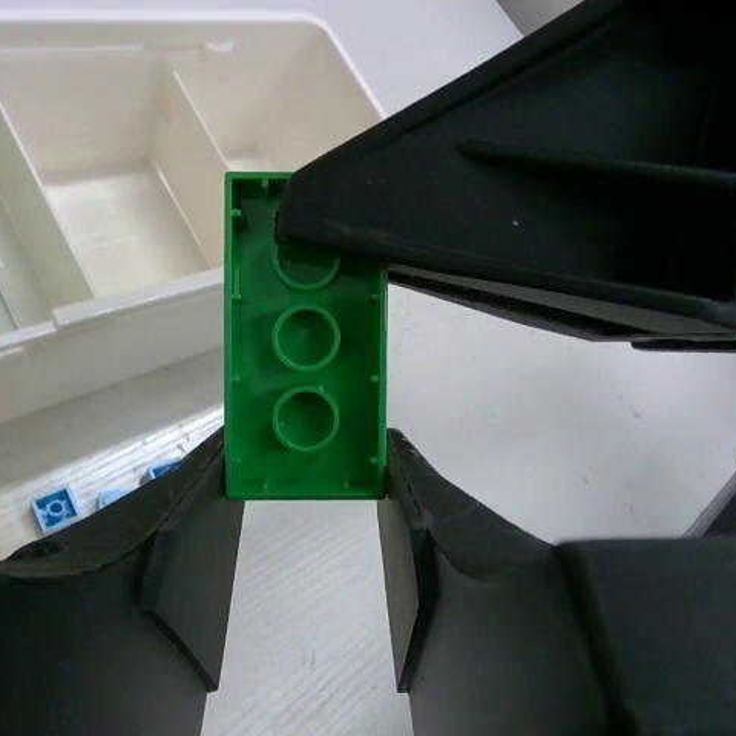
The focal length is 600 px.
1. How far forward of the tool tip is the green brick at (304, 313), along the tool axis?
0.006 meters.
